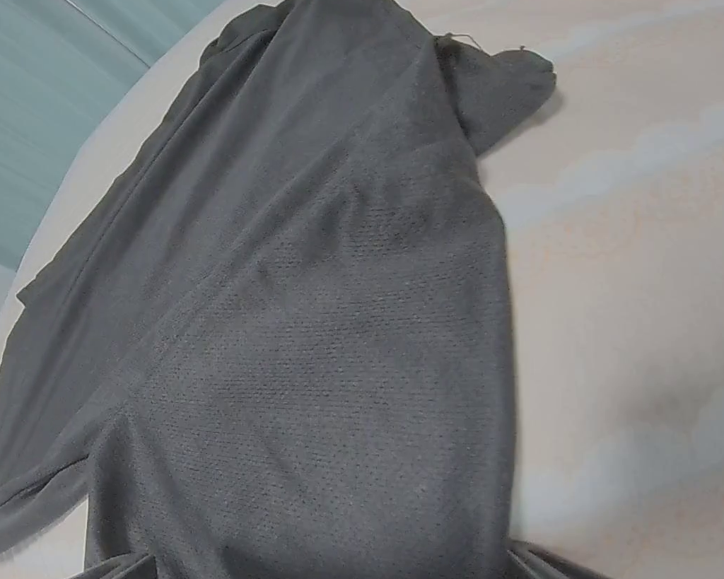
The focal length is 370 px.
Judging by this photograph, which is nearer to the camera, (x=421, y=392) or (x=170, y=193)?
(x=421, y=392)

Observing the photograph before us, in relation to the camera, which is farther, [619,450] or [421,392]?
[421,392]

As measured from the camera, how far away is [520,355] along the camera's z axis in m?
0.086

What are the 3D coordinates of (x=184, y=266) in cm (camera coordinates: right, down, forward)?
(-9.0, -1.4, 17.6)

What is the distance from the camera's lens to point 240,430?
4.09 inches

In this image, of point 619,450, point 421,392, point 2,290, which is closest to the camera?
point 619,450

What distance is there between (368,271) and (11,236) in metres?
2.706

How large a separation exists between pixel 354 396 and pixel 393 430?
0.015 meters

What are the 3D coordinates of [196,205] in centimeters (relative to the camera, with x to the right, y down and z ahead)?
(-9.6, -5.3, 20.7)

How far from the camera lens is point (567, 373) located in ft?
0.260

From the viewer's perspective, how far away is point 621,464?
6.5 cm

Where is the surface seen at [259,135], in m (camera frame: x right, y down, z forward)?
(-0.059, -0.094, 0.212)

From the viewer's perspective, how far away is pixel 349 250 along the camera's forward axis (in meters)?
0.120

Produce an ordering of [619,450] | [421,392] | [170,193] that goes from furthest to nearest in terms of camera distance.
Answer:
1. [170,193]
2. [421,392]
3. [619,450]

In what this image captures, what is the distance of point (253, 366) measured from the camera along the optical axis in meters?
0.112

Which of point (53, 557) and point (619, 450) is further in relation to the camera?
point (53, 557)

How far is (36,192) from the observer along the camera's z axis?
1.580 meters

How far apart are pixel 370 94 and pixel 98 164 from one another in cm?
64.3

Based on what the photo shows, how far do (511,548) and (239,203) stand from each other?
6.96 inches

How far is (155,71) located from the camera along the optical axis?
0.866 m

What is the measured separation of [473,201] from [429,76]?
2.61 inches

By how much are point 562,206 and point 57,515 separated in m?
0.278

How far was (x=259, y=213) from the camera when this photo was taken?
0.151 meters
